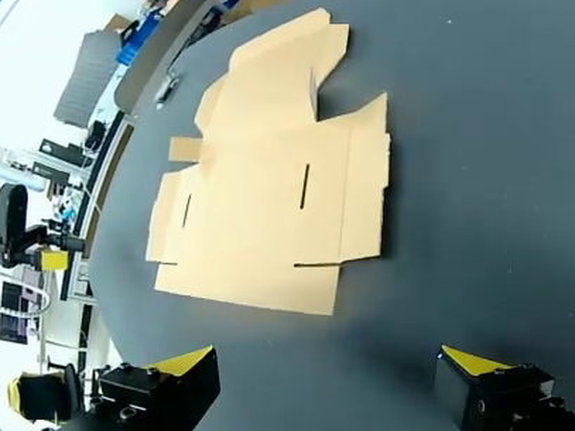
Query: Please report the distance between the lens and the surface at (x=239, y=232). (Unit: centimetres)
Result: 30.0 centimetres.
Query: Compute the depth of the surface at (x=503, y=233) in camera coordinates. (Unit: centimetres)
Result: 14.9 centimetres.
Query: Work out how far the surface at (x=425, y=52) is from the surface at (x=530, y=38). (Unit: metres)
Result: 0.106 metres.
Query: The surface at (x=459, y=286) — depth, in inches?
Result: 6.2 inches.
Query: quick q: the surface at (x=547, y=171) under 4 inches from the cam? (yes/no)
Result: No.
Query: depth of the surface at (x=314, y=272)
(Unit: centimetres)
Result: 22.8 centimetres.
